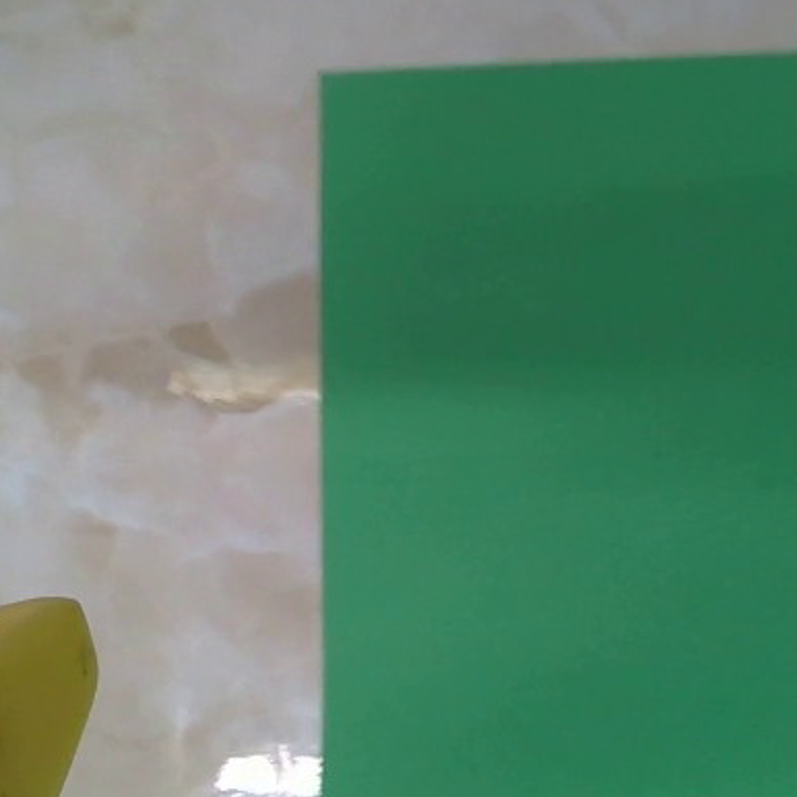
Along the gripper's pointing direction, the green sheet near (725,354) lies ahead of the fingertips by 3 in.
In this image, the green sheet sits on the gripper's right.
